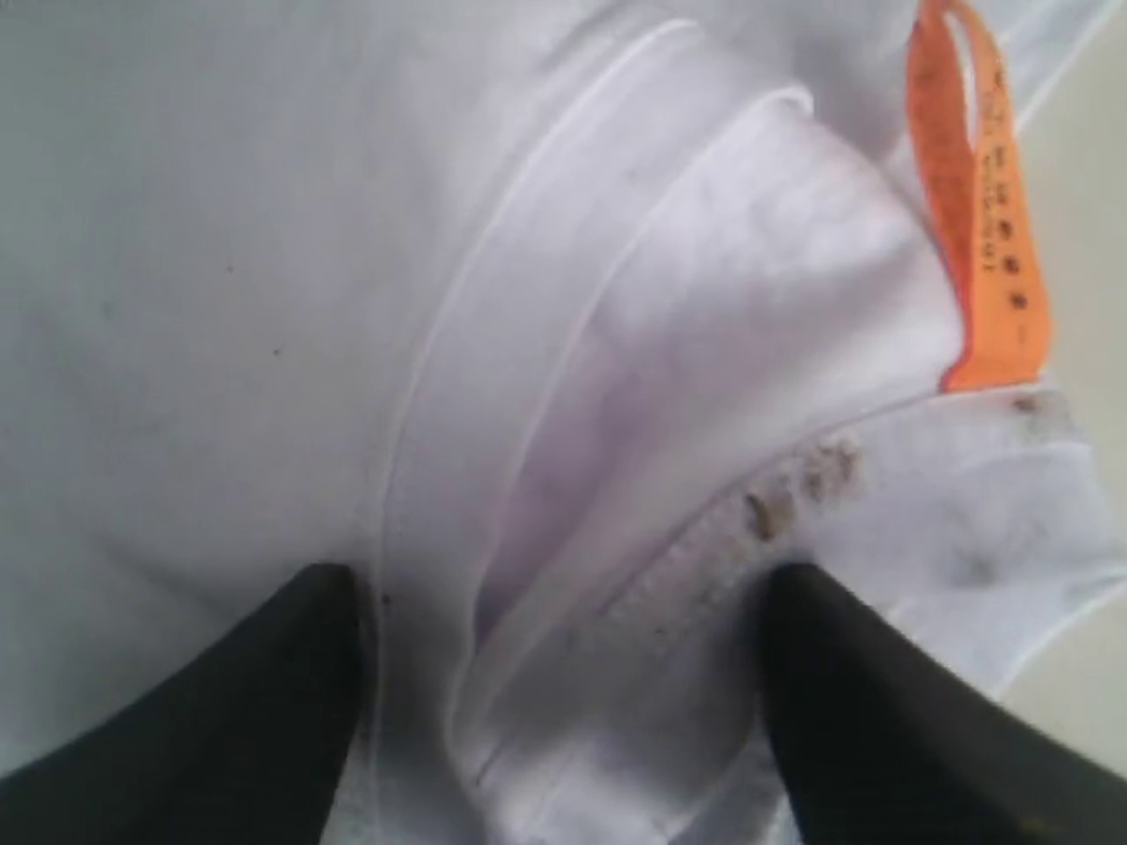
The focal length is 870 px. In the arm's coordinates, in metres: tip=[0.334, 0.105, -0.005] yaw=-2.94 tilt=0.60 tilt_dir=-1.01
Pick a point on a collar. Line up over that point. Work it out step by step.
Collar: at (617, 529)
Going straight down, the gripper lands at: (556, 619)
Gap right in the picture ~ 0.010 m
Gap up in the picture ~ 0.012 m
Picture right, in the arm's axes = (cos(yaw), sin(yaw)) = (cos(-2.94), sin(-2.94)) = (-0.980, -0.200)
Picture up, in the arm's axes = (-sin(yaw), cos(yaw)) = (0.200, -0.980)
Move = gap right * picture right + gap up * picture up = 0.010 * (-0.980, -0.200) + 0.012 * (0.200, -0.980) = (-0.007, -0.014) m
New position = tip + move = (0.334, 0.105) + (-0.007, -0.014) = (0.327, 0.091) m
Length of the move = sqrt((-0.007)**2 + (-0.014)**2) = 0.016 m
Lined up before the move (within 0.02 m)? 0.016 < 0.02, so yes
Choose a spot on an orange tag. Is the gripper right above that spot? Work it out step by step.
Orange tag: at (969, 210)
Going straight down, the gripper lands at: (556, 619)
Gap right in the picture ~ 0.055 m
Gap up in the picture ~ 0.054 m
Picture right, in the arm's axes = (cos(yaw), sin(yaw)) = (cos(-2.94), sin(-2.94)) = (-0.980, -0.200)
Picture up, in the arm's axes = (-sin(yaw), cos(yaw)) = (0.200, -0.980)
Move = gap right * picture right + gap up * picture up = 0.055 * (-0.980, -0.200) + 0.054 * (0.200, -0.980) = (-0.043, -0.064) m
New position = tip + move = (0.334, 0.105) + (-0.043, -0.064) = (0.291, 0.041) m
Length of the move = sqrt((-0.043)**2 + (-0.064)**2) = 0.077 m
Lined up (within 0.02 m)? 0.077 >= 0.02, so no
